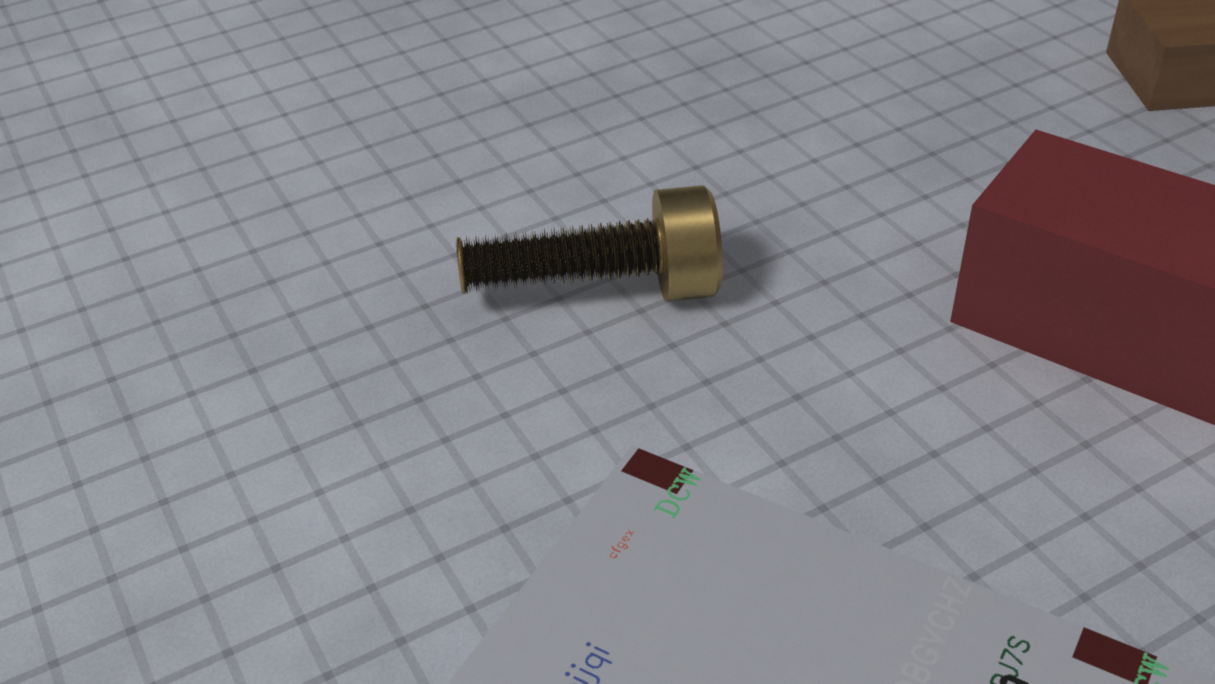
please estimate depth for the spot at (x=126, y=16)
Approximately 49.7 cm.
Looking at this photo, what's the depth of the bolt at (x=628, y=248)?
Approximately 35.2 cm.
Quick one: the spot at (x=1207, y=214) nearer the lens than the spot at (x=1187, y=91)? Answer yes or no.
Yes.
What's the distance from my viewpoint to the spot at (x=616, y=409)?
Approximately 33.5 cm.
